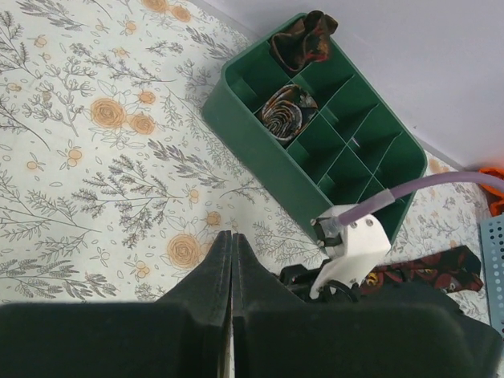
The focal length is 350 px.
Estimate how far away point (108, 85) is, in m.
0.41
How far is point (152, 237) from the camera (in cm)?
37.8
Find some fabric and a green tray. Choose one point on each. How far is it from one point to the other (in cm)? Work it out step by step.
Fabric: pixel (300, 44), depth ≈ 46.0 cm
Green tray: pixel (354, 156), depth ≈ 48.6 cm
Offset in the image plane ≈ 16.7 cm
Depth offset = 48.6 - 46.0 = 2.6 cm
Straight-line distance = √(offset in the image plane² + depth offset²) = √(16.7² + 2.6²) = 16.9 cm
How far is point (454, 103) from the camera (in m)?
0.64
